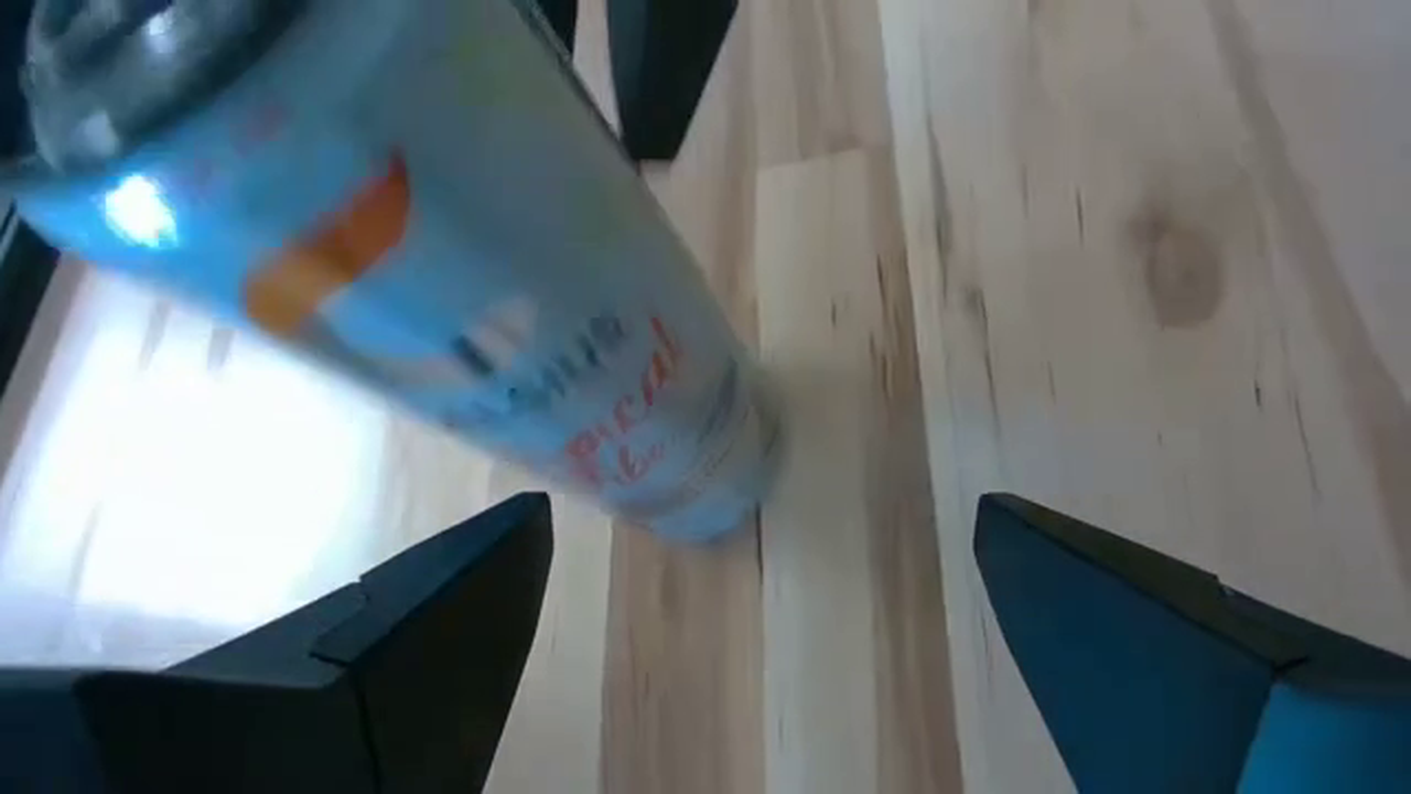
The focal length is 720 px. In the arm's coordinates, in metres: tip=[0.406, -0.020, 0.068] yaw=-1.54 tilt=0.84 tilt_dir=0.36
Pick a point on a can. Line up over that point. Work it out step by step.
Can: at (340, 164)
Going straight down, the gripper lands at: (860, 603)
Error right in the image ≈ -0.021 m
Error up in the image ≈ 0.019 m
Image right, in the arm's axes = (cos(yaw), sin(yaw)) = (cos(-1.54), sin(-1.54)) = (0.031, -1.000)
Image up, in the arm's axes = (-sin(yaw), cos(yaw)) = (1.000, 0.031)
Move = error right · image right + error up · image up = -0.021 · (0.031, -1.000) + 0.019 · (1.000, 0.031) = (0.018, 0.022) m
Goal = tip + move = (0.406, -0.020) + (0.018, 0.022) = (0.424, 0.002) m
Length of the move = √(0.018² + 0.022²) = 0.028 m
Lined up before moving (within 0.02 m)? 0.028 ≥ 0.02, so no
